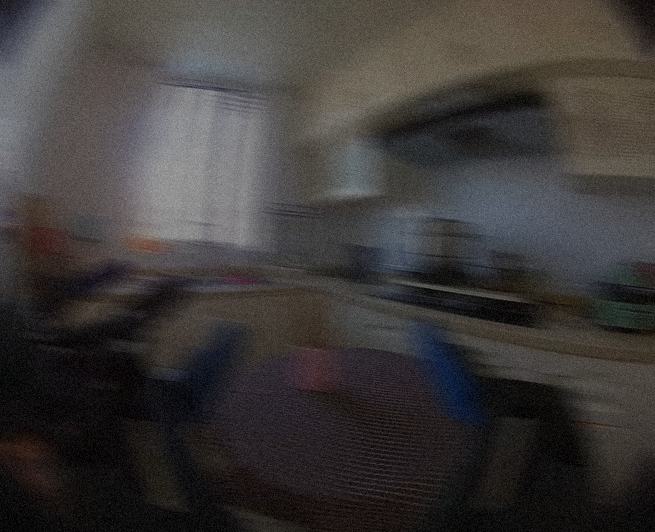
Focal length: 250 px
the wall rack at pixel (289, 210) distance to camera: 197 cm
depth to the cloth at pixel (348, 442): 34 cm
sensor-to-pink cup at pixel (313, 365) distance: 51 cm
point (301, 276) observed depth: 175 cm
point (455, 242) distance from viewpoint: 101 cm
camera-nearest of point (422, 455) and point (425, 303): point (422, 455)
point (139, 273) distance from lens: 130 cm
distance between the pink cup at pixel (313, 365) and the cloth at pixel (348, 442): 20 cm
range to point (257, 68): 152 cm
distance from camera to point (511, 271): 72 cm
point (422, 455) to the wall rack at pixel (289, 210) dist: 187 cm
